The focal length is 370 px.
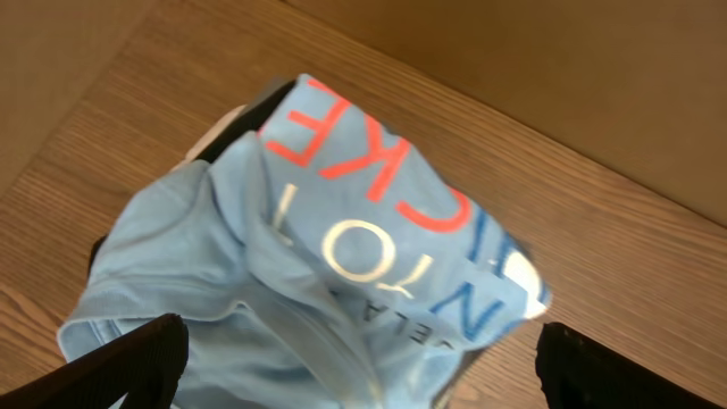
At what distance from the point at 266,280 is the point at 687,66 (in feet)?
0.969

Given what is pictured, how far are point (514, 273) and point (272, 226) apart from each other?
0.475 ft

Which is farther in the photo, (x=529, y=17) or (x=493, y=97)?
(x=493, y=97)

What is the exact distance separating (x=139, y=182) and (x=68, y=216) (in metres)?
0.070

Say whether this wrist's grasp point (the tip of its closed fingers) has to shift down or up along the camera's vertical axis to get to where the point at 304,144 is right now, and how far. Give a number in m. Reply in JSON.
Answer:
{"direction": "up", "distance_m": 0.069}

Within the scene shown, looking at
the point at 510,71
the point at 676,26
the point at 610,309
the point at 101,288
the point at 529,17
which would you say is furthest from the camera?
the point at 610,309

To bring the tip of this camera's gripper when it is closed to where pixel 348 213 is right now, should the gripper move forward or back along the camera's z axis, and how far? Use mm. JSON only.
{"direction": "forward", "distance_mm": 107}

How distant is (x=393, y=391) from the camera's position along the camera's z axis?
21.0cm

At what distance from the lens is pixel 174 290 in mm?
197

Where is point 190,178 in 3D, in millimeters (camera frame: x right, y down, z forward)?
(-102, -16, 215)

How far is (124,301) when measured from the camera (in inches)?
7.59

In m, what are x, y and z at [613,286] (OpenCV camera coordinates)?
(0.238, 0.078, 0.349)

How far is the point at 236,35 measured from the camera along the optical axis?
1.268ft

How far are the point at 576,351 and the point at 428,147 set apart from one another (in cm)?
30.5

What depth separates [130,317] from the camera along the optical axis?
19.1 cm

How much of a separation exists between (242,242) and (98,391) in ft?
0.476

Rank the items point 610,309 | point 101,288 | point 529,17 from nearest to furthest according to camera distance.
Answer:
point 101,288 → point 529,17 → point 610,309

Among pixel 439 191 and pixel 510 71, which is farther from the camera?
pixel 510 71

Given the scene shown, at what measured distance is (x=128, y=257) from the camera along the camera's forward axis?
7.74 inches

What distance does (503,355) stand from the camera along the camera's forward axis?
13.06 inches

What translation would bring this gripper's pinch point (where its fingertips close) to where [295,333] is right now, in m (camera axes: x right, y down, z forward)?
(-0.033, 0.030, 0.089)

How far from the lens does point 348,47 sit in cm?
38.9

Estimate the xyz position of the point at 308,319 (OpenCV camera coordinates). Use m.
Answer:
(-0.028, 0.058, 0.186)

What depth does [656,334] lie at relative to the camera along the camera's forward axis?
1.119ft

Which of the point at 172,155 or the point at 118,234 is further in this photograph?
the point at 172,155

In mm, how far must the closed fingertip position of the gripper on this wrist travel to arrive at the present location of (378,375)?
127

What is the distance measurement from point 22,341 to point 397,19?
43.6 centimetres
